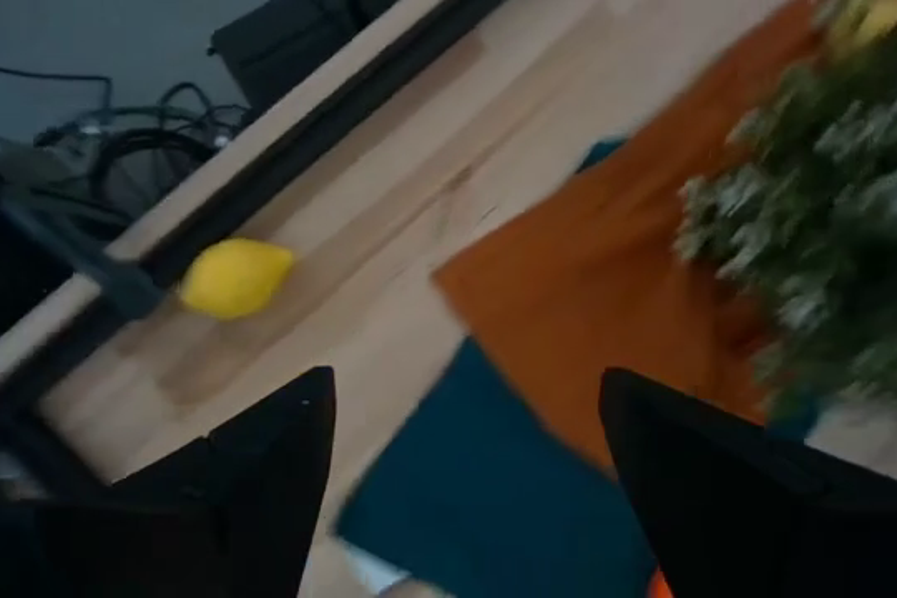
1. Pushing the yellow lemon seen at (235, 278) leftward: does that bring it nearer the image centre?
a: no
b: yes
a
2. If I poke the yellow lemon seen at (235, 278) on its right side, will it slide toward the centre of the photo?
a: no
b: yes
a
